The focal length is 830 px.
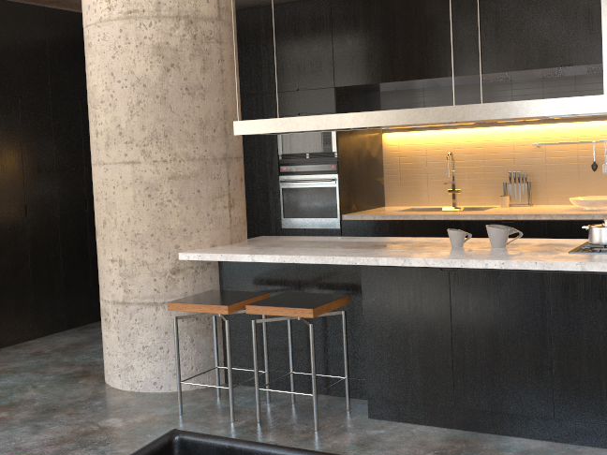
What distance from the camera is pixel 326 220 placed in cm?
804

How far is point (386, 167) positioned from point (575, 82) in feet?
6.96

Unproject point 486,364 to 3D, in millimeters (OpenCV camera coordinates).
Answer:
(984, 736, 4463)

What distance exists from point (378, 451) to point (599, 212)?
356cm

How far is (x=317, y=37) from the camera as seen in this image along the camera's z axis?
25.9ft

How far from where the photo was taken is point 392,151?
28.6ft

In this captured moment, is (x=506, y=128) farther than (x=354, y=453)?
Yes

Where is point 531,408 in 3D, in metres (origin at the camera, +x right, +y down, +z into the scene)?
(1.20, 0.95, 4.36)

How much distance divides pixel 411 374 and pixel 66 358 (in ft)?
10.8

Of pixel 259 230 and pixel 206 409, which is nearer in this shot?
pixel 206 409

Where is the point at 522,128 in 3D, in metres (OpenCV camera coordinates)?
(2.13, -0.96, 7.99)

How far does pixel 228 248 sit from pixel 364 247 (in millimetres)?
953

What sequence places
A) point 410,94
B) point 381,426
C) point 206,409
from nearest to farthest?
point 381,426
point 206,409
point 410,94

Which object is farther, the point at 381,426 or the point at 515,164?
the point at 515,164

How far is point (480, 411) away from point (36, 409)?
2.83m

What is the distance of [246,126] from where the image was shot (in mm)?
5354

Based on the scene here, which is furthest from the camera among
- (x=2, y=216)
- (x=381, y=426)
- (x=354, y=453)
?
(x=2, y=216)

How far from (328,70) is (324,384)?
3520 millimetres

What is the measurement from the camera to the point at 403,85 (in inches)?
316

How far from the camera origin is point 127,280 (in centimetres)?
566

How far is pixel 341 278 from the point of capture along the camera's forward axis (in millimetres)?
5251

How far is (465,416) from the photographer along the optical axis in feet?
15.0

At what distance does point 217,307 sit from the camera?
16.1 ft
